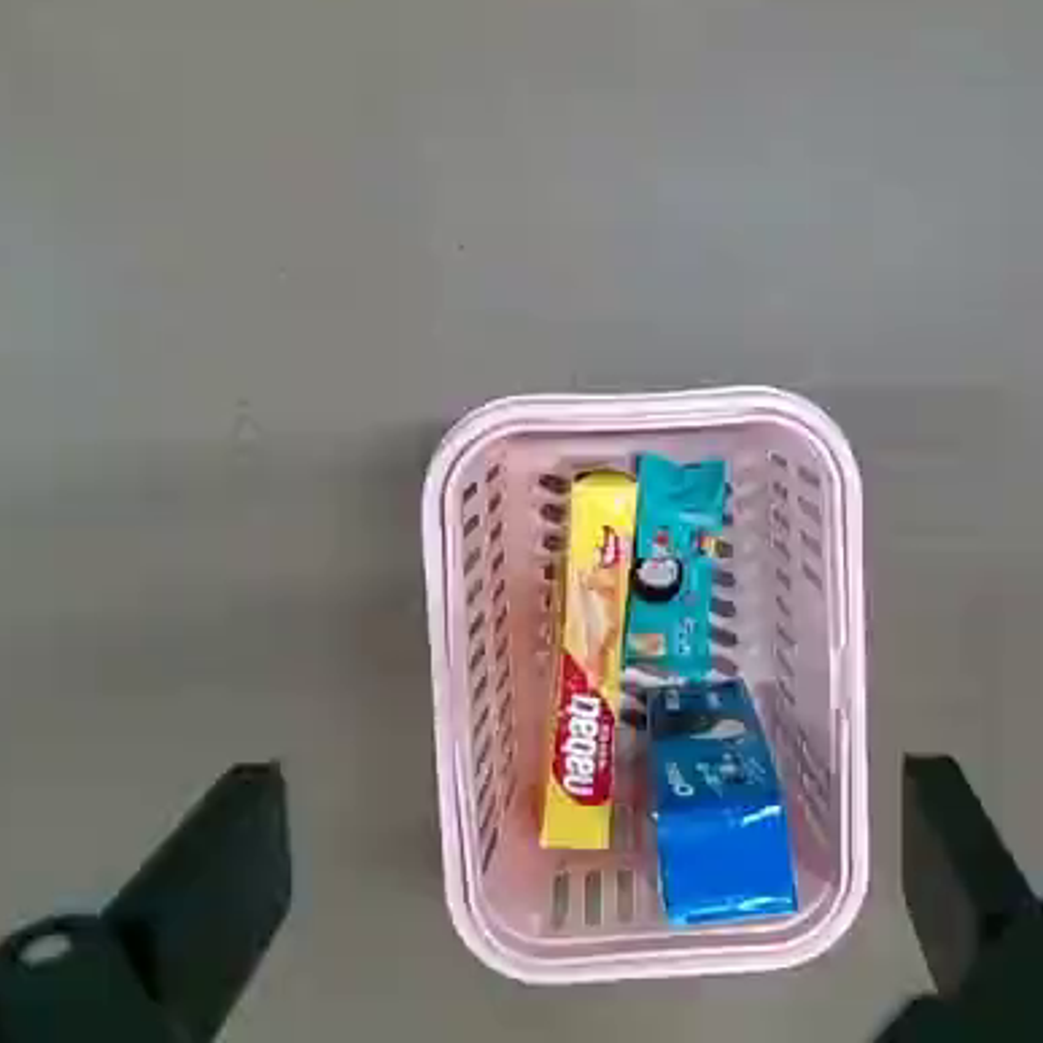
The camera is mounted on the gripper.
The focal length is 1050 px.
The span of the pink basket at (459,693) from edge to edge is 20 centimeters.
The distance from the teal packet at (677,556) to the blue packet at (723,804) is 16 centimeters.
Taking depth into account, the yellow packet at (591,667) and the pink basket at (459,693) are 7 centimeters apart.
Measured from the camera, the farther of the pink basket at (459,693) and the teal packet at (677,556) is the teal packet.
